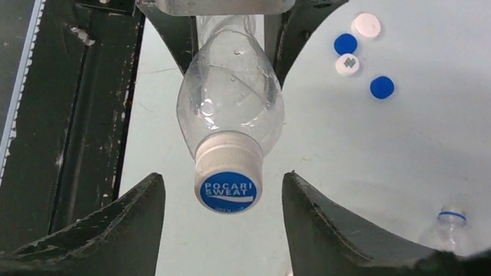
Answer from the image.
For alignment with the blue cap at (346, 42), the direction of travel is right.
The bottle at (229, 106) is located 1.7 inches from the end effector's fingertips.
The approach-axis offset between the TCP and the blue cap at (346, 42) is 13.5 inches.
